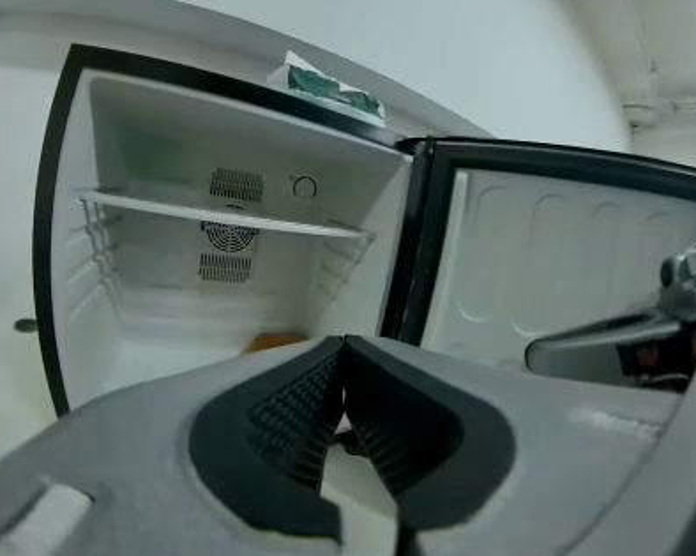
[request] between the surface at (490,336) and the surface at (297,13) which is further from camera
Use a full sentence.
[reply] Of the surface at (490,336) and the surface at (297,13), the more remote from the camera is the surface at (297,13).
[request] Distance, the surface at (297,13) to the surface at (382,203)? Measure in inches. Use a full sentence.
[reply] The distance from the surface at (297,13) to the surface at (382,203) is 18.1 in.
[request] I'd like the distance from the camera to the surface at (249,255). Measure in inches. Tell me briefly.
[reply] The depth of the surface at (249,255) is 18.3 in.
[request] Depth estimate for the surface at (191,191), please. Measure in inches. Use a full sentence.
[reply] The surface at (191,191) appears at a camera distance of 15.0 in.
